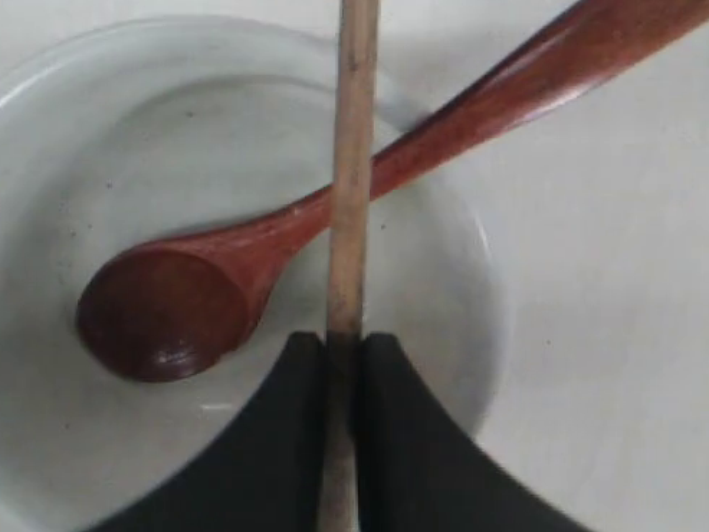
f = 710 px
Taking depth into account, point 555,374 and point 181,462 are 115 millimeters apart.
Point 689,75 lies at roughly 196 millimeters from the camera.
Measured from the camera, point 288,220 is 175 millimeters away.
The distance of point 121,147 from point 288,220 is about 47 millimeters.
Looking at point 121,147 and point 131,515, the camera sits closer to point 131,515.
